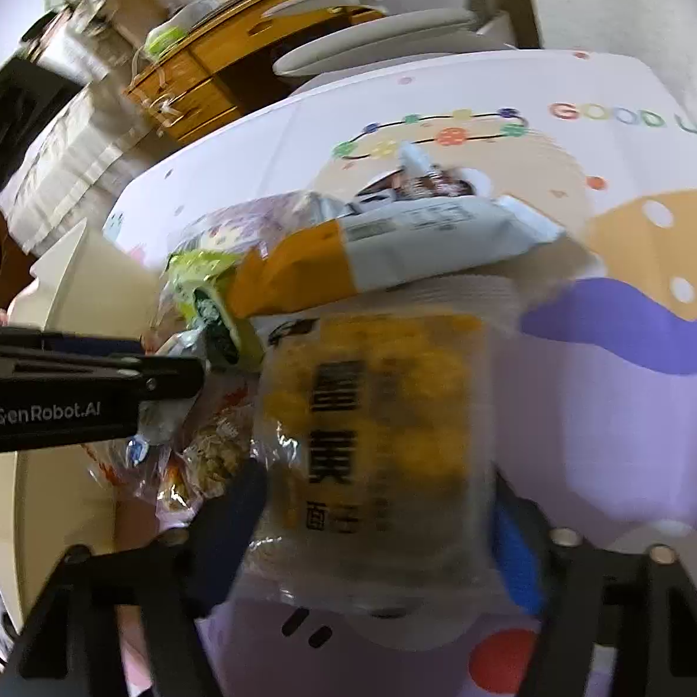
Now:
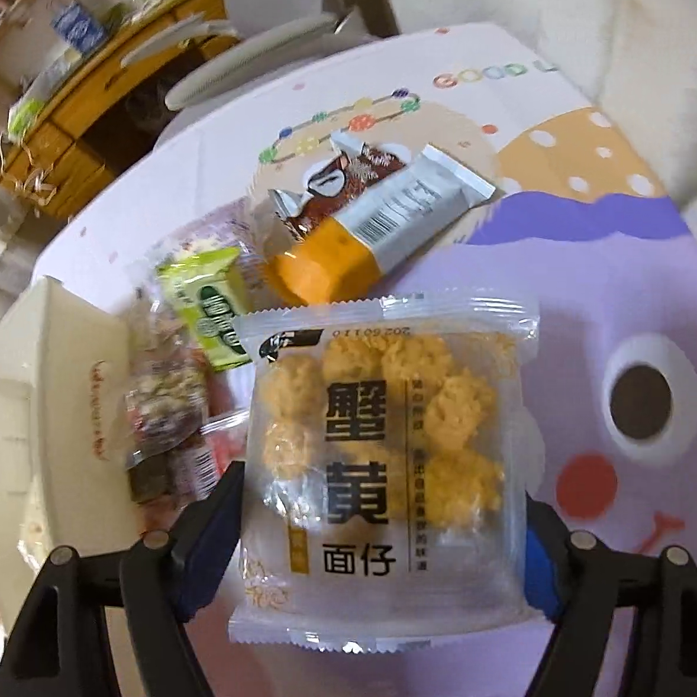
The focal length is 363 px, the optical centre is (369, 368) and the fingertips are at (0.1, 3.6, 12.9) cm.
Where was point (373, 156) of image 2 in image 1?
[440, 181]
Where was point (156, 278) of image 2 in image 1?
[172, 260]
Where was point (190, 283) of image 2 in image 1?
[187, 281]
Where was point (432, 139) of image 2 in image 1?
[521, 178]
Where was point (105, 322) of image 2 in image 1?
[138, 276]
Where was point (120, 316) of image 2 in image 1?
[156, 275]
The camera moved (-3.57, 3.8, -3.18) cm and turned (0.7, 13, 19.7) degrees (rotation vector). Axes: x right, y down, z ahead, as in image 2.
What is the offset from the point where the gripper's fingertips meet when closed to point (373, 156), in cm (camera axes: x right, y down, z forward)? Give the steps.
In image 1: (440, 181)
Lens distortion: large, but it mostly cancels out here
Without the rotation = (440, 181) rotated by (-0.7, -13, -19.7) degrees = (292, 187)
Parallax in x = 292 - 373 = -81 px
Pixels from centre = 292 - 369 = -77 px
Depth = (focal length · move right - pixels from centre · move ahead) / parallax = (363 · (-3.57) - (-77) · (-3.18)) / (-81) = (-1295.91 - 244.86) / (-81) = -1540.77 / (-81) = 19.0 cm
Right of the camera ≈ 0.2 cm
Down from the camera ≈ -12.7 cm
From the fingertips = (right, down, depth) - fingertips = (0.2, -12.7, 19.0) - (0.1, 3.6, 12.9) = (0.1, -16.3, 6.1) cm
Is that point where the fingertips would close? no
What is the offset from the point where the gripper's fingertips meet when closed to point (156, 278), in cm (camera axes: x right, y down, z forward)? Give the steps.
In image 1: (172, 260)
Lens distortion: large, but it mostly cancels out here
Without the rotation = (172, 260) rotated by (-0.7, -13, -19.7) degrees = (19, 347)
Parallax in x = 19 - 156 = -137 px
Pixels from centre = 19 - 369 = -350 px
Depth = (focal length · move right - pixels from centre · move ahead) / parallax = (363 · (-3.57) - (-350) · (-3.18)) / (-137) = (-1295.91 - 1113) / (-137) = -2408.91 / (-137) = 17.6 cm
Right of the camera ≈ -12.1 cm
Down from the camera ≈ -5.1 cm
From the fingertips = (right, down, depth) - fingertips = (-12.1, -5.1, 17.6) - (0.1, 3.6, 12.9) = (-12.2, -8.7, 4.7) cm
Is that point where the fingertips would close? no
